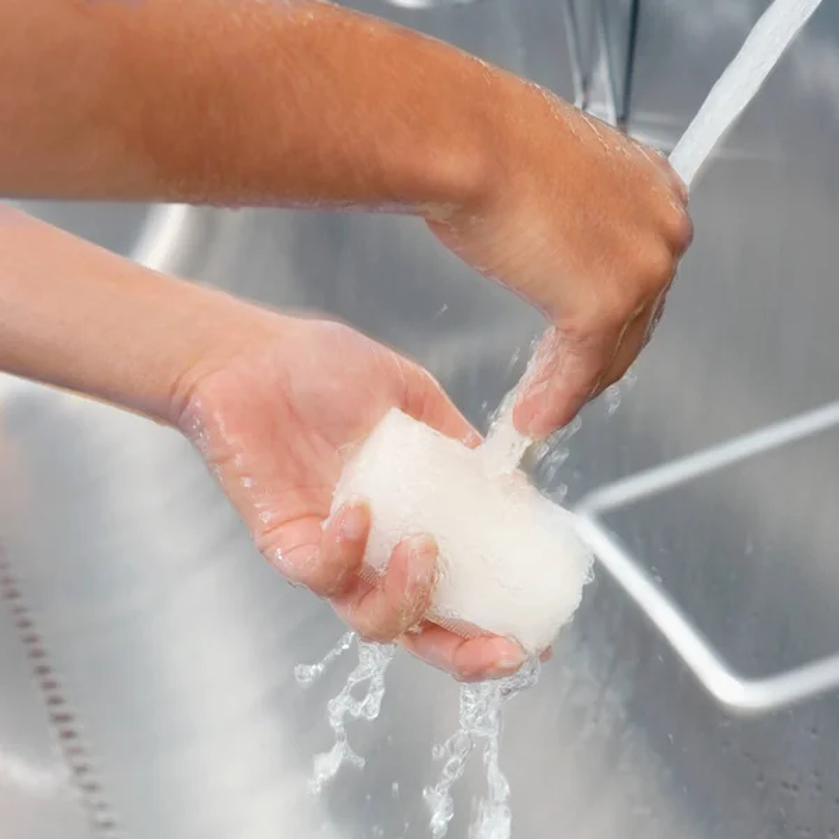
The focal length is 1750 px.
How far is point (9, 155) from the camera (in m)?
0.406
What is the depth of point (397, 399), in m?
0.629
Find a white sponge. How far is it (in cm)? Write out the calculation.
Location: (471, 533)
Edge pixels: (365, 443), (569, 617)
Apparent size = √((569 − 365)² + (617 − 443)²) = 268 px
Real size ≈ 8.5 cm
Depth = focal length × real size / apparent size = 1750 × 8.5 / 268 = 55.5 cm
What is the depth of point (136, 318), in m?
0.635
